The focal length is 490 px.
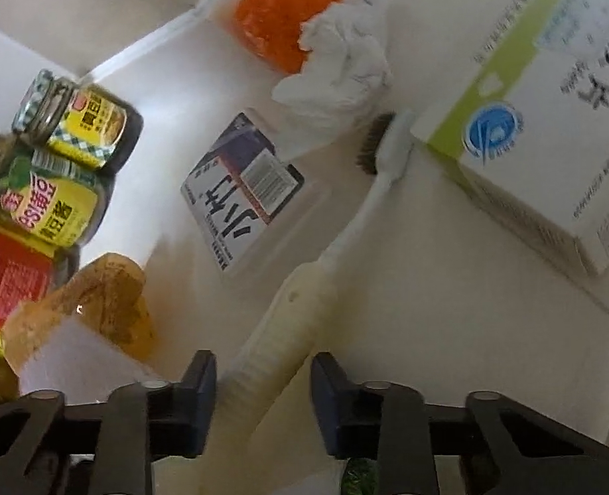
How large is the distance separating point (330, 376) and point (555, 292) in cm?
6.9

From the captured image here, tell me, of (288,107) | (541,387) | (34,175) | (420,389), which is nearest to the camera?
(541,387)

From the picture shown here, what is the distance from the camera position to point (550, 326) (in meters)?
0.124

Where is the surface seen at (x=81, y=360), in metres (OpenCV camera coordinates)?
(-0.091, 0.047, 0.187)

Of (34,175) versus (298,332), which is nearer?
(298,332)

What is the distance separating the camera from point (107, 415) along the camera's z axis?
0.079m

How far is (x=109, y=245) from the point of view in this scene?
1.158ft

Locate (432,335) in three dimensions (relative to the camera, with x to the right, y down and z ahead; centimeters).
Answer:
(4.0, 2.7, 14.9)

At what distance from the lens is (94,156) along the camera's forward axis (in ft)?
1.248

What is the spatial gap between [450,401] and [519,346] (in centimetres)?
2.6

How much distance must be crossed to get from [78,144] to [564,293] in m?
0.367

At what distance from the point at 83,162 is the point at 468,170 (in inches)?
13.51

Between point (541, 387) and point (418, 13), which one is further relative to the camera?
point (418, 13)

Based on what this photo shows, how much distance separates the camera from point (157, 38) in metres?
0.289

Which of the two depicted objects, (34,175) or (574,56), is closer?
(574,56)

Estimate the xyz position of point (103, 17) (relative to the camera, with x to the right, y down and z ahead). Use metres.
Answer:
(-0.134, -0.158, 0.292)

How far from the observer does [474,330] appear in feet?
0.459

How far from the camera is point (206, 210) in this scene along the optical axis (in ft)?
0.687

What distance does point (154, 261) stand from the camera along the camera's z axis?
0.957 ft

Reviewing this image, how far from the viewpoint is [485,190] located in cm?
13.5

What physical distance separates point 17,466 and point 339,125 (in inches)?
6.48

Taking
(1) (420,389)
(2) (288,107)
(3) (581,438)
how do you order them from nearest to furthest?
(3) (581,438) → (1) (420,389) → (2) (288,107)

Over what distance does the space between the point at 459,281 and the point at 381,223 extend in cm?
4.2
